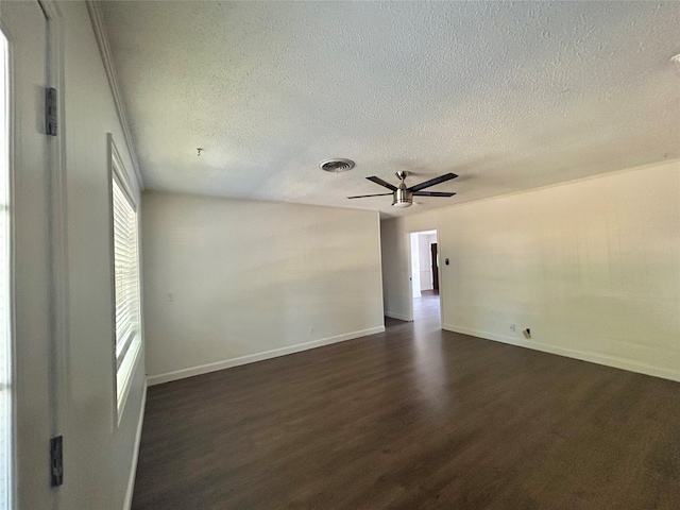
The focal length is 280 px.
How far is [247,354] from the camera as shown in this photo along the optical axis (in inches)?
158

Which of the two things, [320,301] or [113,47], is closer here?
[113,47]

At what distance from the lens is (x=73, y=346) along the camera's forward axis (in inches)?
32.3

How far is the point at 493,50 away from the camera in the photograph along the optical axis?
4.40ft

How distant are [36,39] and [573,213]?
4.97 meters

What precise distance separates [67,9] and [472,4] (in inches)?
56.0

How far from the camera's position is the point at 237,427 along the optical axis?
8.07ft

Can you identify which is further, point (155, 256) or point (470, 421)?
point (155, 256)

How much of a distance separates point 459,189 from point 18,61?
418 cm

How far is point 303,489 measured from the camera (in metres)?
1.78

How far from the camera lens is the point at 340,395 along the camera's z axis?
2955mm

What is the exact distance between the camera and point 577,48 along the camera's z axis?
1.35 meters

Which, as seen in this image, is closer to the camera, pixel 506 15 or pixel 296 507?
pixel 506 15

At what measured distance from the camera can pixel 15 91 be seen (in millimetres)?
576

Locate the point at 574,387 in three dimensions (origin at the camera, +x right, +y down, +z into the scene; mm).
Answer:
(2515, 1420, 2965)

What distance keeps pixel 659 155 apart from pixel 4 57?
460 cm

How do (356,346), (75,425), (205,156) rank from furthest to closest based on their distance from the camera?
(356,346) > (205,156) > (75,425)

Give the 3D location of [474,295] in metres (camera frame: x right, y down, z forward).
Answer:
(2.42, 0.74, 4.96)

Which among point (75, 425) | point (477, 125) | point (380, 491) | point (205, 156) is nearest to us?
point (75, 425)

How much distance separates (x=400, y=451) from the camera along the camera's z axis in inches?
81.7

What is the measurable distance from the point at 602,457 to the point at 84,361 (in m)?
3.11

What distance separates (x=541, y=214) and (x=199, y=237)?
4896 millimetres

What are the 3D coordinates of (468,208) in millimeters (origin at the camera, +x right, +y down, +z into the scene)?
(2321, -838, 5008)
